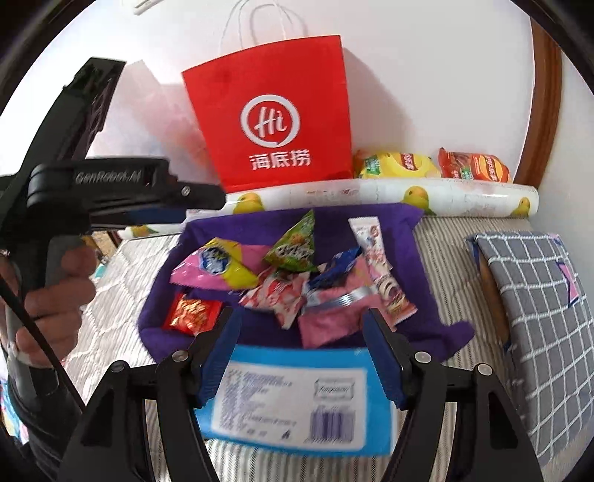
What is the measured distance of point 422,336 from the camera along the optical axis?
0.586 feet

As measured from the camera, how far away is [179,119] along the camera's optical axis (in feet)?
1.013

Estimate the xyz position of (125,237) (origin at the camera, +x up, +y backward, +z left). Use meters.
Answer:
(0.034, -0.391, 0.386)

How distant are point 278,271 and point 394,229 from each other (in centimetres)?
15.9

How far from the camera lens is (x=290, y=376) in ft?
0.503

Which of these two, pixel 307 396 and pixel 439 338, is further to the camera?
pixel 439 338

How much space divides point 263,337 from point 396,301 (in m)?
0.145

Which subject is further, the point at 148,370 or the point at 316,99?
the point at 316,99

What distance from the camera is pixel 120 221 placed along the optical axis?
0.496 feet

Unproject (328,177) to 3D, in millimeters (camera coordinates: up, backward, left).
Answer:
(119, -345, -42)

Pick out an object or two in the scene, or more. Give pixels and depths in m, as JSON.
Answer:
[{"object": "paper bag", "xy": [270, 111], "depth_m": 0.269}, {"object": "cloth", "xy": [419, 326], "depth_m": 0.189}, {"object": "long roll", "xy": [463, 195], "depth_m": 0.283}, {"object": "flat labelled pack", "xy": [297, 400], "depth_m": 0.140}, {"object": "bed cover", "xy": [111, 296], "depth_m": 0.311}]

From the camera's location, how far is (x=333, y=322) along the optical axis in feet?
0.676

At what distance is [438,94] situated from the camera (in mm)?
295

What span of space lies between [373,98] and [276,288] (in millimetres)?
366

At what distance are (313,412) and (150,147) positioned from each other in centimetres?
40.9

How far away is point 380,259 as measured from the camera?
23.2 centimetres

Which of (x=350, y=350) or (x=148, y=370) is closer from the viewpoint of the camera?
(x=148, y=370)

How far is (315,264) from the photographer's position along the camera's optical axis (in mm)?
293
